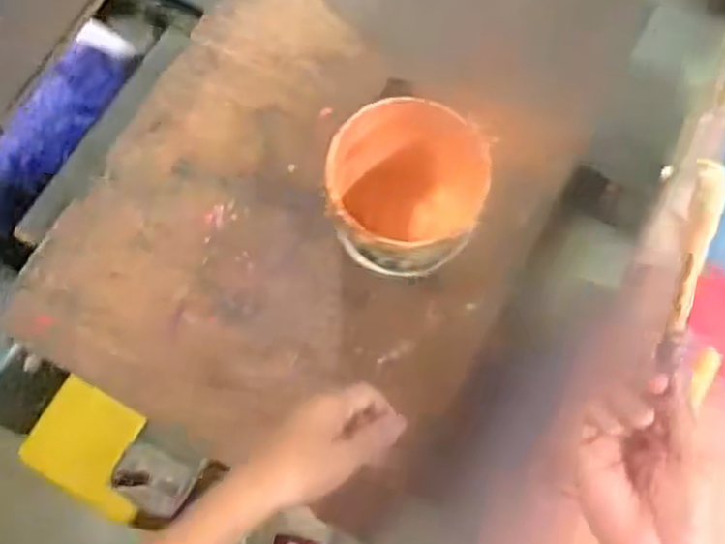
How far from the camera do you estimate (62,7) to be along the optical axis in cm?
85.4

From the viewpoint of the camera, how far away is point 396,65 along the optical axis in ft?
2.510

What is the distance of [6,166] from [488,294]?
997 mm

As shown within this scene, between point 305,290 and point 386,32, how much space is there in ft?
0.956

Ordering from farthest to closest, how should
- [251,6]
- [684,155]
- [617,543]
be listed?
[251,6], [684,155], [617,543]

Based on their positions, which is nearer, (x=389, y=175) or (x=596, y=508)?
(x=596, y=508)

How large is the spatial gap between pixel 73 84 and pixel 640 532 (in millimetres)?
1331

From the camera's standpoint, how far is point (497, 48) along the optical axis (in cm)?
77.6

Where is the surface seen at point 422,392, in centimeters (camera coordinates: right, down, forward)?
(5.5, 10.9, 67.7)

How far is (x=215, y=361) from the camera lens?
67.6 cm

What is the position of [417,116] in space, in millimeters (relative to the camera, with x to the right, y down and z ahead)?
(46, -131, 627)

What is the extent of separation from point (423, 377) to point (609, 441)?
24.8 cm

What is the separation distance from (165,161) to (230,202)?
0.256 feet

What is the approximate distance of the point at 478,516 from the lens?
0.701 meters

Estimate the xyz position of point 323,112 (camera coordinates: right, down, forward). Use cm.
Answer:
(-3.7, -15.2, 71.3)

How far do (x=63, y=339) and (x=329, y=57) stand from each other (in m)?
0.374

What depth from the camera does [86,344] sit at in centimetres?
66.5

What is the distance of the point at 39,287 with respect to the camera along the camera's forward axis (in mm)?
661

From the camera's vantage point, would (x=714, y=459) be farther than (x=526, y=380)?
No

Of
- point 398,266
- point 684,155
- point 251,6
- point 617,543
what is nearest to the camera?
point 617,543

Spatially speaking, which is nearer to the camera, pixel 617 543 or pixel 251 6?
pixel 617 543

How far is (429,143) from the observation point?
0.647 m

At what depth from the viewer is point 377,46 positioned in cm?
76.9
